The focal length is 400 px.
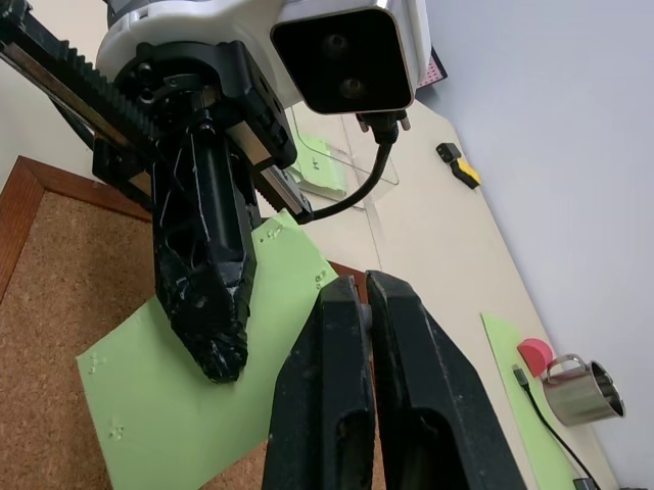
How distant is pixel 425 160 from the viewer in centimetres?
70.8

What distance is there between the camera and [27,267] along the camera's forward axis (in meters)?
0.201

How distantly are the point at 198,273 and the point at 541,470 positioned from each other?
51.1 cm

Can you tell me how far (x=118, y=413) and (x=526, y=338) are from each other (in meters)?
0.622

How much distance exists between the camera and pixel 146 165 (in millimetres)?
121

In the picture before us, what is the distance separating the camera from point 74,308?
8.12 inches

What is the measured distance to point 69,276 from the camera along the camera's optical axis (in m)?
0.213

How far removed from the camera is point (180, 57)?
119mm

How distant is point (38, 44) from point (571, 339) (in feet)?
2.424

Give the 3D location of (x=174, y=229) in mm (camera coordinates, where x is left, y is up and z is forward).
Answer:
(38, 5, 103)

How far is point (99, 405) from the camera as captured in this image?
0.357 feet

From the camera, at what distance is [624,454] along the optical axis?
0.552 m

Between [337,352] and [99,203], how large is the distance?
0.231 metres

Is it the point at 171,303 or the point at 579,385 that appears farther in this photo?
the point at 579,385

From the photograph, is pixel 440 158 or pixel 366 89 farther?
pixel 440 158

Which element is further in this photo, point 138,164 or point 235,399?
point 138,164

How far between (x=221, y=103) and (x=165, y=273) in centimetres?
5.3

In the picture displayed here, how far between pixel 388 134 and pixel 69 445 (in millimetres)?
193

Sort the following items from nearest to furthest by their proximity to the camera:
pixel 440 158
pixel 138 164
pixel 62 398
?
pixel 138 164 → pixel 62 398 → pixel 440 158

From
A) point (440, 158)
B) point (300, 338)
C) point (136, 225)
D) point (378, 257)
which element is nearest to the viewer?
point (300, 338)

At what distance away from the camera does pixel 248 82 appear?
115 mm

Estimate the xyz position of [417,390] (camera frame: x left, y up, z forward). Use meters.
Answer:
(-0.014, -0.022, 0.061)

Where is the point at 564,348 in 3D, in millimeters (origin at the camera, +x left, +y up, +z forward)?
(-386, -162, 639)
